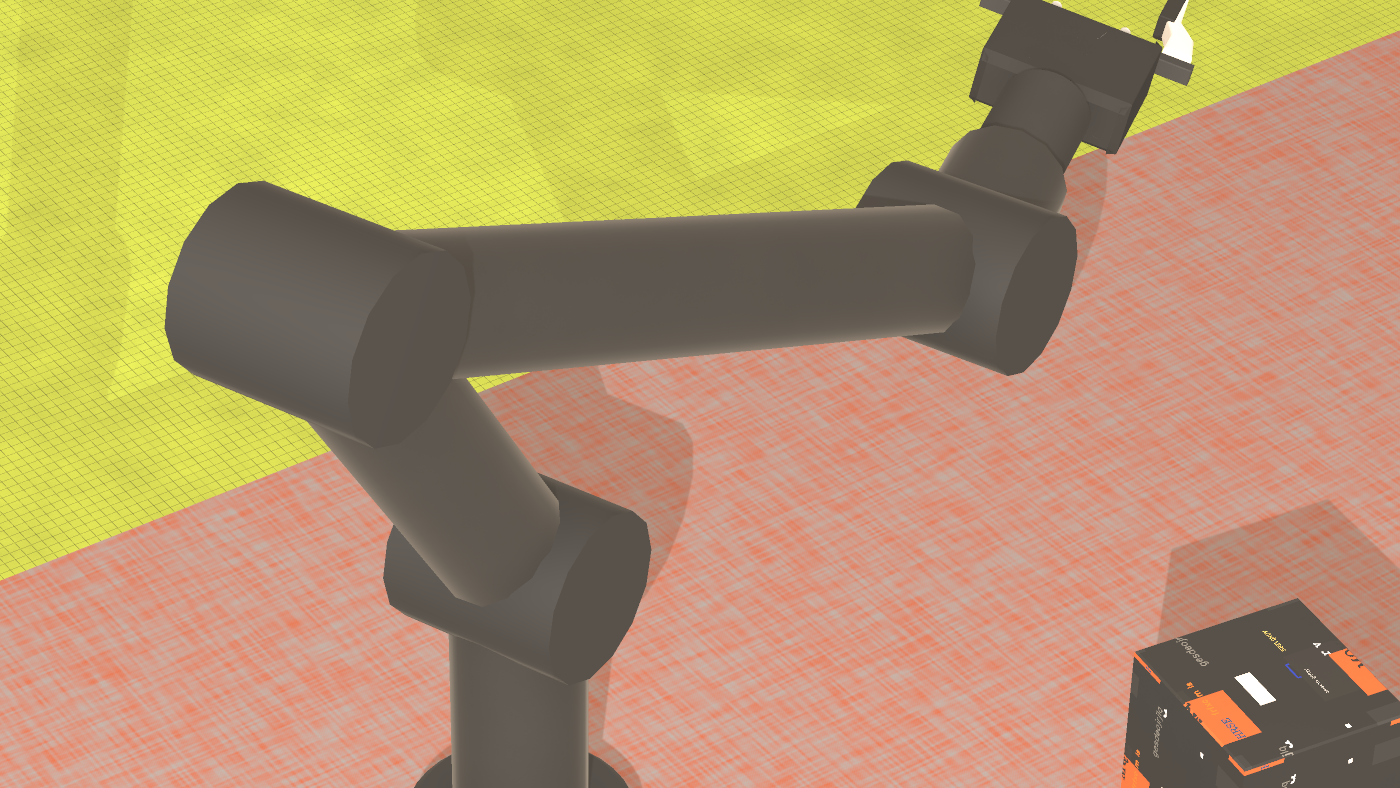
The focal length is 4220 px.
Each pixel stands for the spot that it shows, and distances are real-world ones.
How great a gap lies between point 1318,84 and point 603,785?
716 millimetres

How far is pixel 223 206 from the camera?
1451 mm

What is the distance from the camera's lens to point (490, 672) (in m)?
1.656

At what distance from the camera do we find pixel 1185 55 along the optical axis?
194.2 cm

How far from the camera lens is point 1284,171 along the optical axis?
2190 millimetres

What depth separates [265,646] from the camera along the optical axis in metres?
1.866

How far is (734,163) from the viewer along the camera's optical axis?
12.325 ft

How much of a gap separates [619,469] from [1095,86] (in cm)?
28.7

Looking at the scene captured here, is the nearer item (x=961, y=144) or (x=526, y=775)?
(x=526, y=775)

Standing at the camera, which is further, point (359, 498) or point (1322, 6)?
point (1322, 6)

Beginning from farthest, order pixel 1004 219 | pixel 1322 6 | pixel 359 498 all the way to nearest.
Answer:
1. pixel 1322 6
2. pixel 359 498
3. pixel 1004 219

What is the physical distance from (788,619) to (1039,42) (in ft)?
0.939

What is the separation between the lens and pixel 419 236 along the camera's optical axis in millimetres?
1491

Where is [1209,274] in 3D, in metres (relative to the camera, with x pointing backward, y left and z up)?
(-2.113, -0.255, 0.060)

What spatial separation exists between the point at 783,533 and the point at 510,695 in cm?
30.5

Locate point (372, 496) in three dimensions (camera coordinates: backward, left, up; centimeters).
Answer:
(-154.6, 12.0, -3.8)

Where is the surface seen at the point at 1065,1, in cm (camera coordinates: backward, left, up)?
(-399.3, -34.6, 37.2)

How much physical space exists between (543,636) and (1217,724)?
0.868 ft

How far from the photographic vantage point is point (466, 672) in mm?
1665

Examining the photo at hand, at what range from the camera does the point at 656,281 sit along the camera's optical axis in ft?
5.186

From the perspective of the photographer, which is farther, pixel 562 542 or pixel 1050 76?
pixel 1050 76

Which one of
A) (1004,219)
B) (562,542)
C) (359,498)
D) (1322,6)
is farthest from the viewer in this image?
(1322,6)

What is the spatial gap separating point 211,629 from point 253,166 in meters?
1.899
